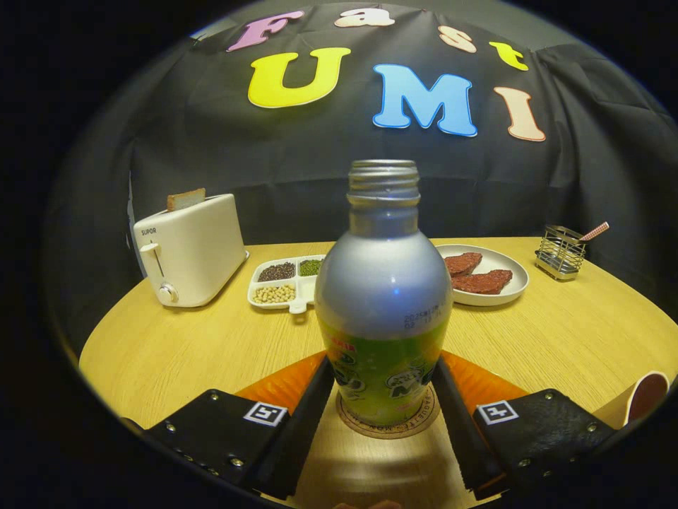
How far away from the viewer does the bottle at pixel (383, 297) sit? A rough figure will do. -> About 8 cm
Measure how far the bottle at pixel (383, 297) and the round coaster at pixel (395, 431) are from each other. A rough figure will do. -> About 14 cm
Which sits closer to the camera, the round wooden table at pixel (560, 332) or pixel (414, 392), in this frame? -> Pixel (414, 392)
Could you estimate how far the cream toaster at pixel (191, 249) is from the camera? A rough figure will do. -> About 28 cm
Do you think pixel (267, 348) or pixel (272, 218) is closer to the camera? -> Pixel (267, 348)
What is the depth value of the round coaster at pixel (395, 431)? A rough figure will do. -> About 12 cm
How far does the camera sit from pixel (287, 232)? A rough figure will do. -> About 63 cm
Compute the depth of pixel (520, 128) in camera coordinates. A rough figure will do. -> About 50 cm
